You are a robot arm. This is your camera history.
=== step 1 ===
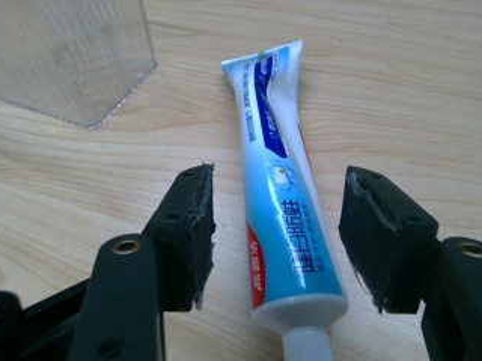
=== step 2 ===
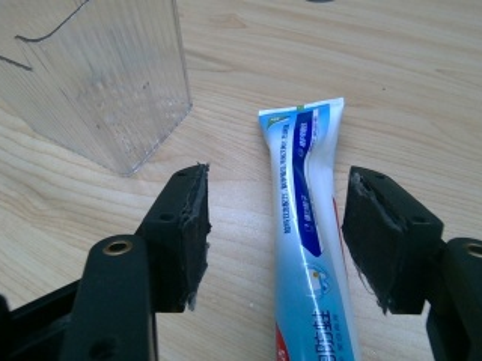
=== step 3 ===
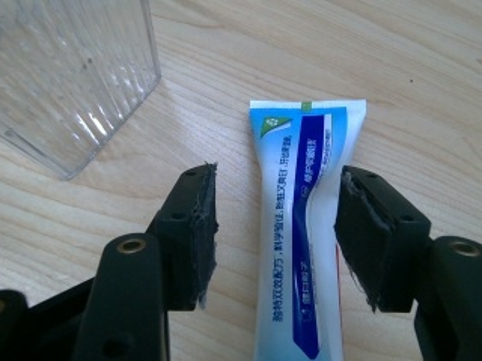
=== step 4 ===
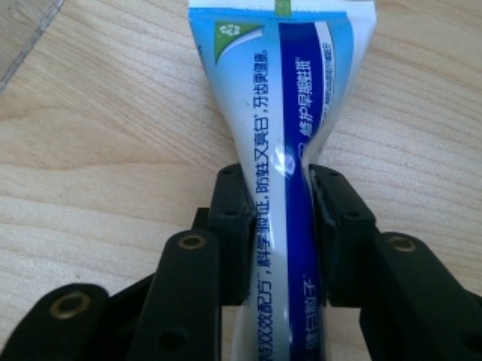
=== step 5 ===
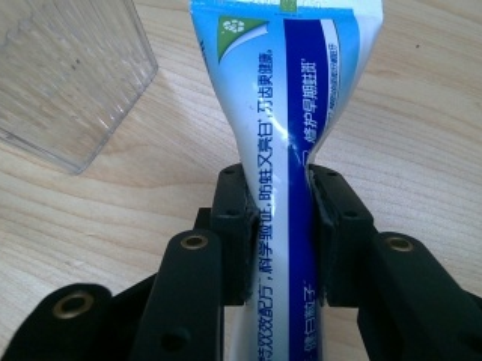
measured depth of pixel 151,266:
16 centimeters
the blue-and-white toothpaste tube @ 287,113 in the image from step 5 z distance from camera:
8 centimeters
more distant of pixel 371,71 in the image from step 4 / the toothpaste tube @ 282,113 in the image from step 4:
pixel 371,71 in the image from step 4
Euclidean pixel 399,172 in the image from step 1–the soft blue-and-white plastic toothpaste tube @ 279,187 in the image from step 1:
9 centimeters
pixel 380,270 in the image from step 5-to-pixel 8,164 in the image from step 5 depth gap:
12 centimeters
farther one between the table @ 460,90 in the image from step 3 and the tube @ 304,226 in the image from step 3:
the table
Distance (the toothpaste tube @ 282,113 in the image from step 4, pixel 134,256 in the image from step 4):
7 centimeters
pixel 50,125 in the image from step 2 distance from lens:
21 centimeters
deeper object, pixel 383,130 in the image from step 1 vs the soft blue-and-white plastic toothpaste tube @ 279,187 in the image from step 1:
pixel 383,130 in the image from step 1
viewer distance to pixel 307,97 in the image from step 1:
23 centimeters
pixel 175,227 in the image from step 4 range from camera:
12 centimeters
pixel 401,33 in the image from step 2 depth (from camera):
29 centimeters
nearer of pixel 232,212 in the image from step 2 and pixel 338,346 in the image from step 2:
pixel 338,346 in the image from step 2
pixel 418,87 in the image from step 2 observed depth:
25 centimeters
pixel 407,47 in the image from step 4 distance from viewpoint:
13 centimeters
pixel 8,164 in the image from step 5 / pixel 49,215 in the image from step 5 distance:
4 centimeters
